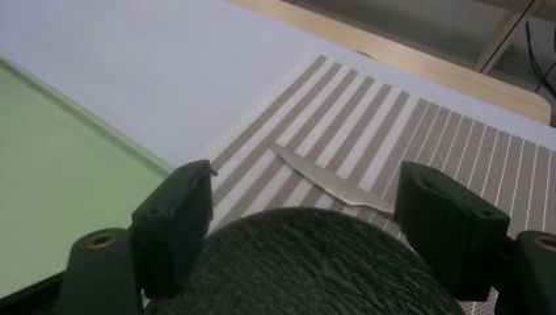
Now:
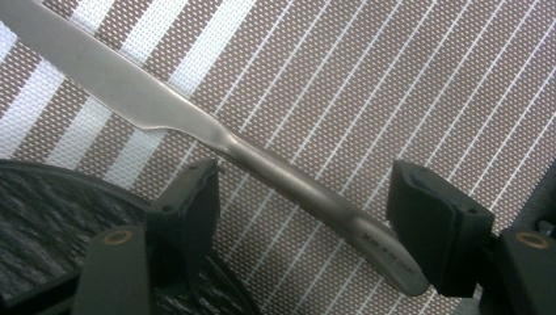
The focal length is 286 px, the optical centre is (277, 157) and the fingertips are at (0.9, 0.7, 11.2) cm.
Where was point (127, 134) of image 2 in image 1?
[341, 209]
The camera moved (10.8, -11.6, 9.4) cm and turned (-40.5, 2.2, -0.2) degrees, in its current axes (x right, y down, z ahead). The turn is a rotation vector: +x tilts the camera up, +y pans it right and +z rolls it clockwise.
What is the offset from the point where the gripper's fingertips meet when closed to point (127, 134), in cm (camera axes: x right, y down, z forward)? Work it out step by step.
Match in image 1: (341, 209)
Lens distortion: small
Corrected for the turn = (341, 209) rotated by (40.5, -2.2, 0.2) degrees = (337, -9)
Disparity in x = 337 - 127 = 210 px
Pixels from centre = 337 - 277 = 60 px
Depth = (focal length * move right - pixels from centre * move ahead) / disparity = (286 * 10.8 - 60 * 9.4) / 210 = (3088.8 - 564) / 210 = 2524.8 / 210 = 12.0 cm
Right of the camera = (x - centre x) * depth / focal length = (127 - 277) * 12.0 / 286 = -6.3 cm
Down from the camera = (y - centre y) * depth / focal length = (134 - 157) * 12.0 / 286 = -1.0 cm
From the fingertips = (right, down, depth) - fingertips = (-6.3, -1.0, 12.0) - (0.9, 0.7, 11.2) = (-7.2, -1.7, 0.8) cm
Between the fingers? no
